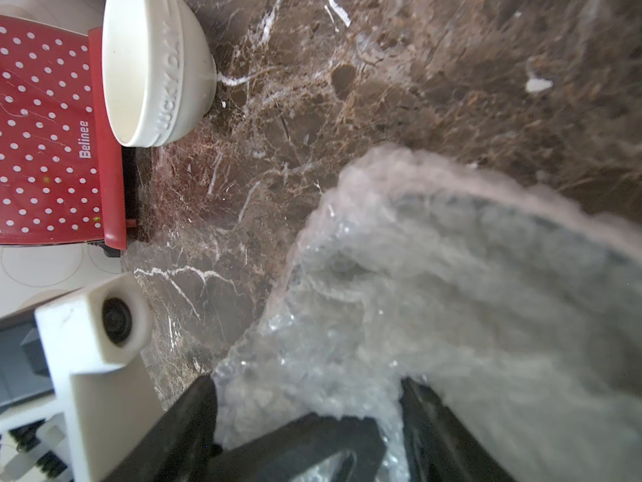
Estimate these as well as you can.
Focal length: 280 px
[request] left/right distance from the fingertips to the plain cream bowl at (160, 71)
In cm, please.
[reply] Left: 9.6cm.
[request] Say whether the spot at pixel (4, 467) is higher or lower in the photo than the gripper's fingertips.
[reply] Lower.
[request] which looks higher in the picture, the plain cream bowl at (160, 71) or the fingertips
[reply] The plain cream bowl at (160, 71).
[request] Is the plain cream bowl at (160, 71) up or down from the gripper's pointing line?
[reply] Up.
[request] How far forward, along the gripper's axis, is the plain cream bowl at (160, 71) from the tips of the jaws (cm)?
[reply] 13.8cm.
